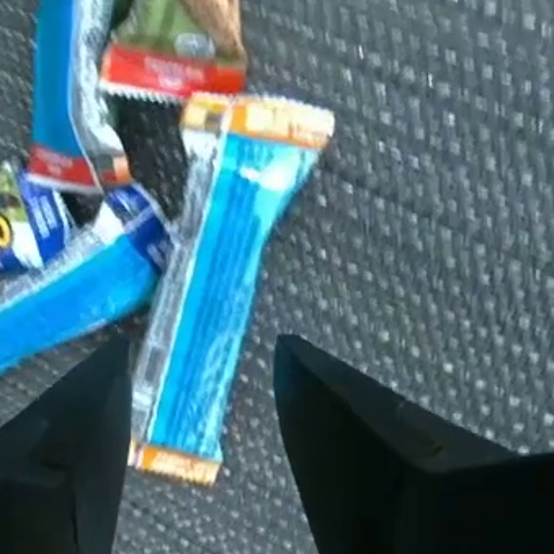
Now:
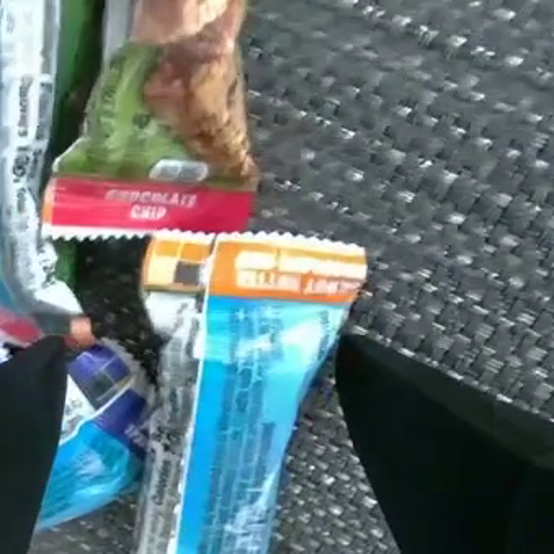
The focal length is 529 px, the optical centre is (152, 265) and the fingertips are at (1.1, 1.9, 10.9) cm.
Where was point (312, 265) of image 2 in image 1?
[297, 120]
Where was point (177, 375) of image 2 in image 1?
[199, 180]
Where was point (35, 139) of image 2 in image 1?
[100, 23]
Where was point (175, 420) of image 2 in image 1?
[192, 220]
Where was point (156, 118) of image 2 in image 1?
[181, 3]
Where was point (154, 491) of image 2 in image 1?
[170, 275]
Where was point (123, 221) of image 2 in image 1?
[156, 85]
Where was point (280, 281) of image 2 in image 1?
[275, 128]
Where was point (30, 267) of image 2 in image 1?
[90, 110]
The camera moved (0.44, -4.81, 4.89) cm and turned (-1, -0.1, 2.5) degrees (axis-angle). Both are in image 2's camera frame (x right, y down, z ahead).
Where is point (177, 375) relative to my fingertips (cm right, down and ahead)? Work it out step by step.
In image 1: (199, 180)
Lens distortion: small
With the camera's turn undone = (199, 180) rotated by (1, 0.1, -2.5) degrees = (196, 168)
Shift in y = 168 - 375 = -207 px
Pixels from centre = 168 - 265 = -97 px
Depth = (focal length * move down - pixels from centre * move ahead) / shift = (529 * (-4.81) - (-97) * 4.89) / (-207) = (-2544.49 - (-474.33)) / (-207) = -2070.16 / (-207) = 10.0 cm
Right of the camera = (x - centre x) * depth / focal length = (177 - 152) * 10.0 / 529 = 0.5 cm
Down from the camera = (y - centre y) * depth / focal length = (375 - 265) * 10.0 / 529 = 2.1 cm
Offset = (right, down, depth) - fingertips = (0.5, 2.1, 10.0) - (1.1, 1.9, 10.9) = (-0.6, 0.2, -0.9) cm
Is that point where the fingertips would close? yes
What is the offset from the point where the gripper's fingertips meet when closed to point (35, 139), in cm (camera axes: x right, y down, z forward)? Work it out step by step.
In image 1: (100, 23)
Lens distortion: small
With the camera's turn undone = (100, 23) rotated by (1, 0.1, -2.5) degrees = (90, 14)
Shift in y = 14 - 139 = -125 px
Pixels from centre = 14 - 265 = -251 px
Depth = (focal length * move down - pixels from centre * move ahead) / shift = (529 * (-4.81) - (-251) * 4.89) / (-125) = (-2544.49 - (-1227.39)) / (-125) = -1317.1 / (-125) = 10.5 cm
Right of the camera = (x - centre x) * depth / focal length = (35 - 152) * 10.5 / 529 = -2.3 cm
Down from the camera = (y - centre y) * depth / focal length = (139 - 265) * 10.5 / 529 = -2.5 cm
Offset = (right, down, depth) - fingertips = (-2.3, -2.5, 10.5) - (1.1, 1.9, 10.9) = (-3.4, -4.4, -0.4) cm
Is that point where the fingertips would close? no
